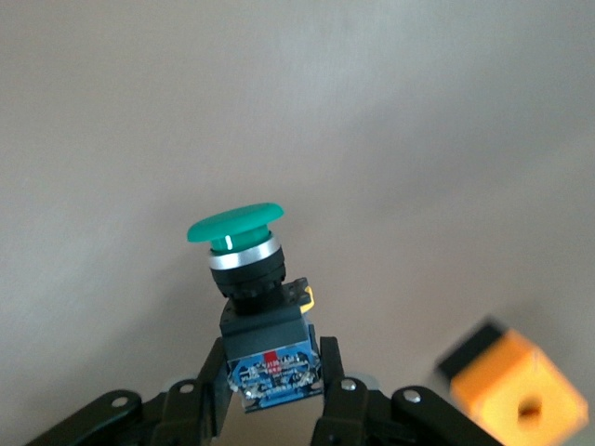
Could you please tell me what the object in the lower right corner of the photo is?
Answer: It is a blurry orange block-like object with a black part on one side and a dark hole in its face.
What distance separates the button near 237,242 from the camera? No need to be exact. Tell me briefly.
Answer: 14 centimeters.
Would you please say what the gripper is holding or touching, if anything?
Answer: The gripper is holding a push button with a green mushroom-shaped cap.
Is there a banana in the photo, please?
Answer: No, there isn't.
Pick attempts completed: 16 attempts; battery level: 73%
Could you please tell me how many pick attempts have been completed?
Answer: 16 attempts
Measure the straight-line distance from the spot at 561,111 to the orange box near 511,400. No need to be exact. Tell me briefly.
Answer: Roughly 24 centimeters.
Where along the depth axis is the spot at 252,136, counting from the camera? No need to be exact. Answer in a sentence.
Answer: Its depth is about 29 centimeters.
